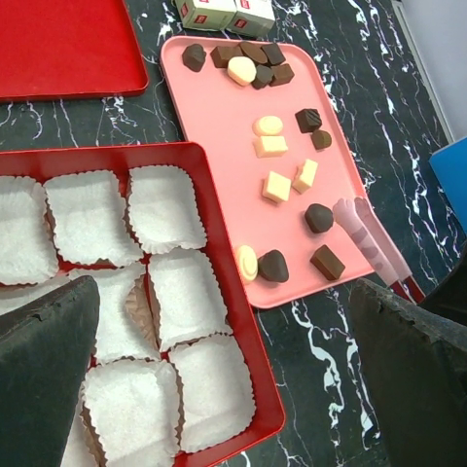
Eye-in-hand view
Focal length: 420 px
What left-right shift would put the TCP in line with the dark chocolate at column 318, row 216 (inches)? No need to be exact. 4 in to the right.
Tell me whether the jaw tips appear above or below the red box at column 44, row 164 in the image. Below.
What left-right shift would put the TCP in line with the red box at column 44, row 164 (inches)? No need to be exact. 5 in to the left.
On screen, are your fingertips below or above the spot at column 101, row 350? Above.
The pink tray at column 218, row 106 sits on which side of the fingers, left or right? Left.
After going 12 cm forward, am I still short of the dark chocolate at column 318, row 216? Yes.
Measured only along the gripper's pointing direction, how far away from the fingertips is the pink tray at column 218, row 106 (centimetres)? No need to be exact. About 33 cm.
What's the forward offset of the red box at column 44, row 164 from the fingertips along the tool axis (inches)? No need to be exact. About 7 in.
